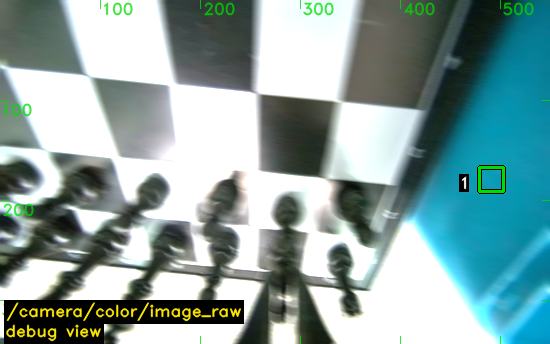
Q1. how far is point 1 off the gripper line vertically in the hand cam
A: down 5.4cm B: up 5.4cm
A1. B

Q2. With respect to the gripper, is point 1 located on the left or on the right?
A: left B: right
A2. B

